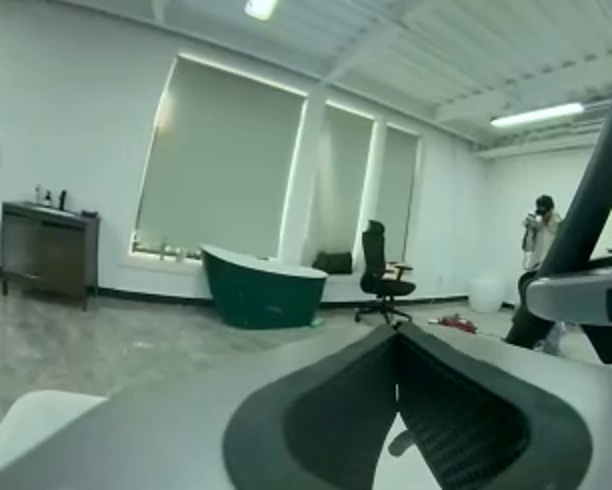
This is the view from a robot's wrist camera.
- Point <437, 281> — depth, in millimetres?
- 4325 mm
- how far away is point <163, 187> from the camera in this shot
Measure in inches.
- 123.8 in
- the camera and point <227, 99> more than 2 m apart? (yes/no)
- Yes
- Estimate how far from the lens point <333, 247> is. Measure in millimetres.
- 3808 mm
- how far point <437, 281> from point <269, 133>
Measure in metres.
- 3.183 m
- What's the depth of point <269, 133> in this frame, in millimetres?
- 3414 mm
